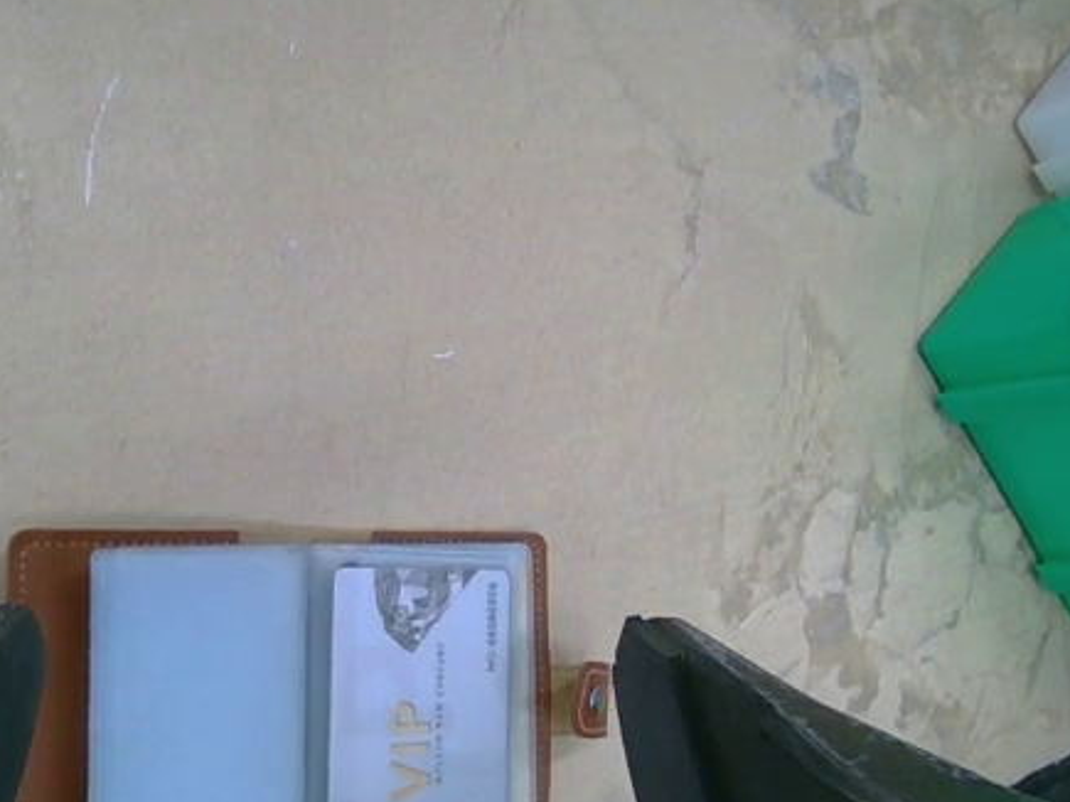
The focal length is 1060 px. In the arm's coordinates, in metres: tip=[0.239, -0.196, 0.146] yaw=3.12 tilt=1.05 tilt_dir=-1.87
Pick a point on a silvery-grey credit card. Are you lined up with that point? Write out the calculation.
Silvery-grey credit card: pixel (421, 618)
Spot straight below the gripper: (139, 623)
Offset right in the image ≈ 0.081 m
Offset up in the image ≈ 0.001 m
Image right, in the arm's axes = (cos(yaw), sin(yaw)) = (cos(3.12), sin(3.12)) = (-1.000, 0.022)
Image up, in the arm's axes = (-sin(yaw), cos(yaw)) = (-0.022, -1.000)
Move = offset right · image right + offset up · image up = 0.081 · (-1.000, 0.022) + 0.001 · (-0.022, -1.000) = (-0.081, 0.001) m
New position = tip + move = (0.239, -0.196) + (-0.081, 0.001) = (0.158, -0.195) m
Length of the move = √((-0.081)² + 0.001²) = 0.081 m
Lined up (within 0.02 m)? 0.081 ≥ 0.02, so no
